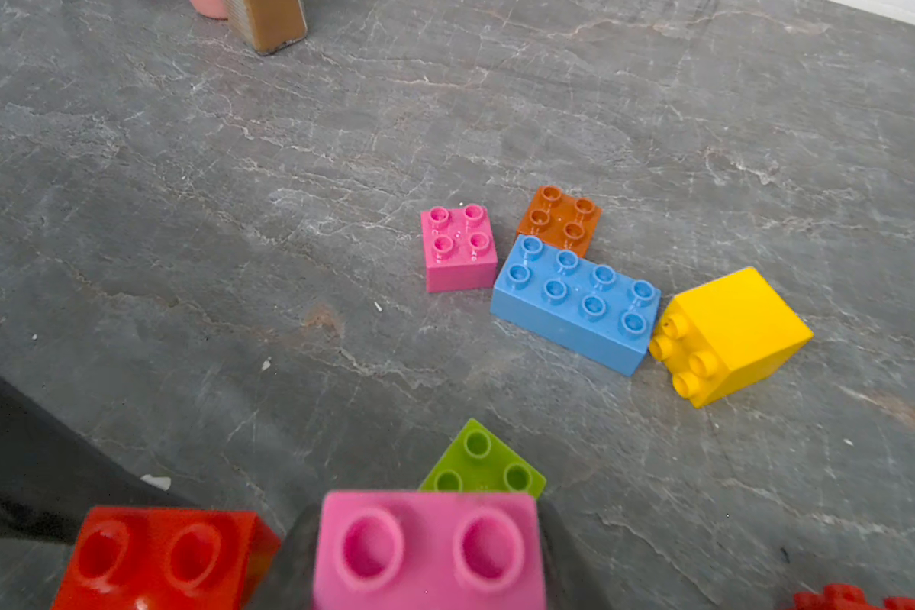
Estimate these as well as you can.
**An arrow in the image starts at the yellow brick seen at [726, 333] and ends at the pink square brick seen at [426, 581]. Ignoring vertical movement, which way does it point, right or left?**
left

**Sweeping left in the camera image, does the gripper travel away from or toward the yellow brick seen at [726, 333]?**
away from

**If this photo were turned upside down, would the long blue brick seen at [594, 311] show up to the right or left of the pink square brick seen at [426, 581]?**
left

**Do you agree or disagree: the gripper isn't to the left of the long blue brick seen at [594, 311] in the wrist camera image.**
disagree

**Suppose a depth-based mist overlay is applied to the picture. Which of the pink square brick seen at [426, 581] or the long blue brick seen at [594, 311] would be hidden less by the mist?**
the pink square brick

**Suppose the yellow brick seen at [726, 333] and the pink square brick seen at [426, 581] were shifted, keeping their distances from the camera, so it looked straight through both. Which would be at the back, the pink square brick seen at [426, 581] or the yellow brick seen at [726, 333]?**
the yellow brick

